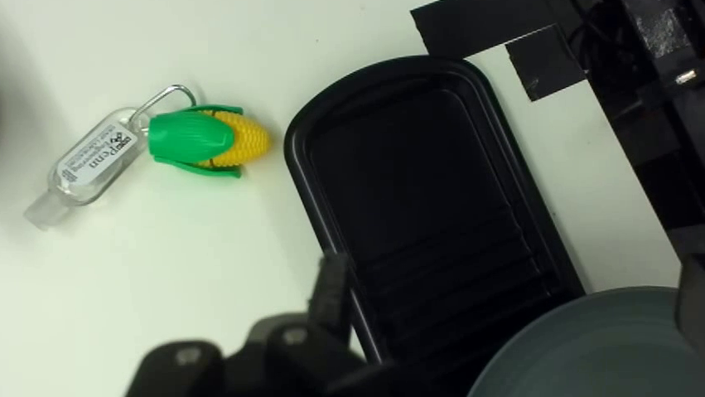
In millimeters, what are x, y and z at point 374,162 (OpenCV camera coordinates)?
(16, -26, 431)

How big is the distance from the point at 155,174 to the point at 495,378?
26.4 cm

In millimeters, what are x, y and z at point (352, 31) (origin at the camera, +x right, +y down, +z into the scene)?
(0, -123, 447)

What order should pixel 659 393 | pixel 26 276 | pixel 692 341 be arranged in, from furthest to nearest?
pixel 26 276 → pixel 659 393 → pixel 692 341

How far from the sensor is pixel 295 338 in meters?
0.114

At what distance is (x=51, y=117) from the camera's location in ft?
1.427

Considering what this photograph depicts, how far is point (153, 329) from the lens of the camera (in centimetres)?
41.6

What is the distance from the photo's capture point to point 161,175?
43.1cm

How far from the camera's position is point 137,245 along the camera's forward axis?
42.4 cm

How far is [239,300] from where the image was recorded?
0.419m

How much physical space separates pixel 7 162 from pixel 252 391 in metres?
0.388

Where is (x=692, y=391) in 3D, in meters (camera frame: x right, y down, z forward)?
(0.221, 0.126, 0.381)

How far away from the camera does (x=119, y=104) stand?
436 mm

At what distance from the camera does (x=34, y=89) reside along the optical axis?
0.437 metres

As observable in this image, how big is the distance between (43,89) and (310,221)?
0.206m

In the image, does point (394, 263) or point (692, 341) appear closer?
point (692, 341)

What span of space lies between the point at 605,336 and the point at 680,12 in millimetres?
250

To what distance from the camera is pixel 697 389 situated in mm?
381

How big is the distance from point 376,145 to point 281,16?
0.389 feet

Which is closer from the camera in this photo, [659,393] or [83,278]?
[659,393]

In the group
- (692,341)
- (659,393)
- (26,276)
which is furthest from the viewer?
(26,276)

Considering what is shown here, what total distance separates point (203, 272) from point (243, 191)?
6.1 cm

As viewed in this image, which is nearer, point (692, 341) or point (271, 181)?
point (692, 341)
